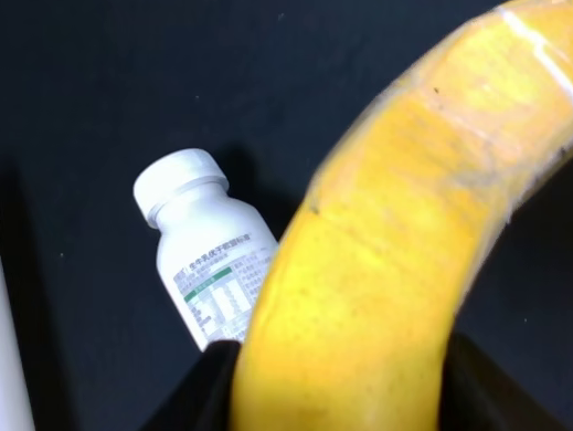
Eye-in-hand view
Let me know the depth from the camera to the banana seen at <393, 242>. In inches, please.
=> 3.5 in
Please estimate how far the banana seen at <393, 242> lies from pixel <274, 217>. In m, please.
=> 0.223 m
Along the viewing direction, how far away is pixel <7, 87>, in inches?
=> 13.7 in
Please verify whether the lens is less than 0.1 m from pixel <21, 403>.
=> no
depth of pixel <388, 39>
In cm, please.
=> 31.9 cm
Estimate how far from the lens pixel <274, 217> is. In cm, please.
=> 31.1 cm
